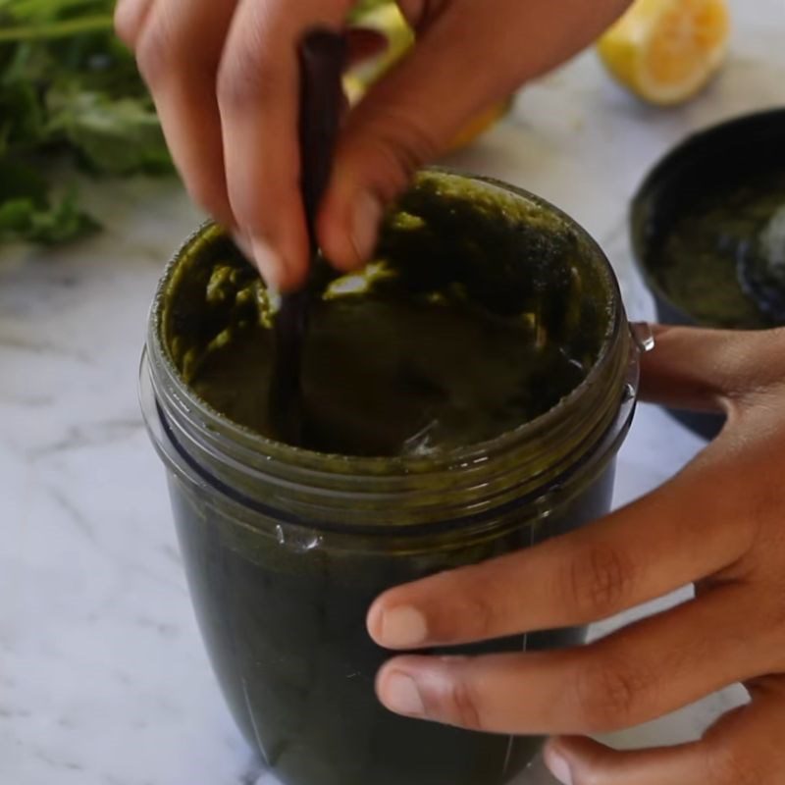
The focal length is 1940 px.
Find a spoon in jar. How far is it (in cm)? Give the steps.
Pixel: (312, 187)
Edge pixels: (283, 441), (327, 31)
Size in pixels = √((327 − 283)² + (441 − 31)²) = 412 px
True size ≈ 8.5 cm
Depth = focal length × true size / size in pixels = 1940 × 8.5 / 412 = 40.0 cm
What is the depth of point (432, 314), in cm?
49.5
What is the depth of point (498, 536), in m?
0.410
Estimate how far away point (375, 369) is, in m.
0.477
